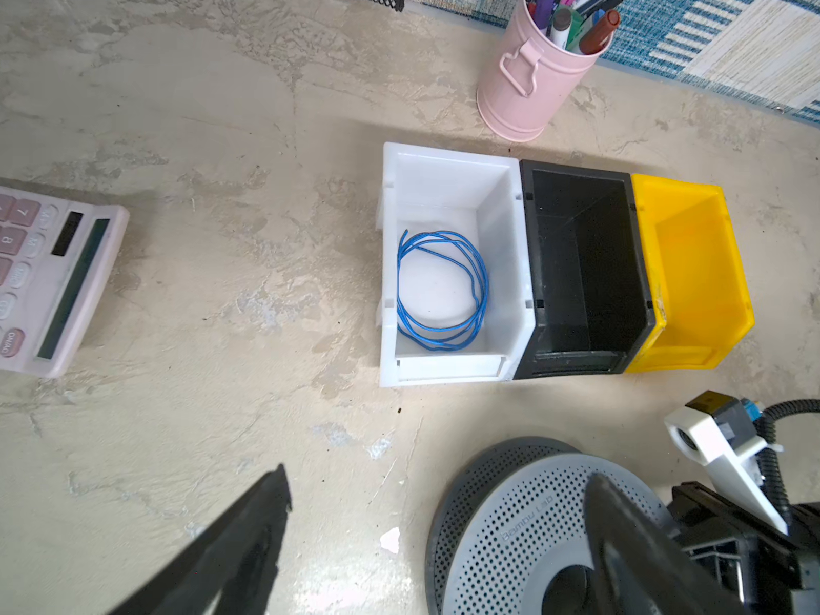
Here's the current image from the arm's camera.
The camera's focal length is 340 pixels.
If the gripper stays where it is, which is farther from its fingertips, the black bin seen at (594,308) or the yellow bin seen at (699,295)?
The yellow bin
Comparing the grey perforated spool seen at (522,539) with the pink calculator, which one lies farther from the fingertips of the gripper?
The pink calculator
Is the perpendicular distance from the white bin seen at (443,190) to the gripper's pointing axis greater than 10 millimeters?
Yes
Is the gripper's fingertip position short of the white bin seen at (443,190) after moving 200 millimeters forward?
Yes
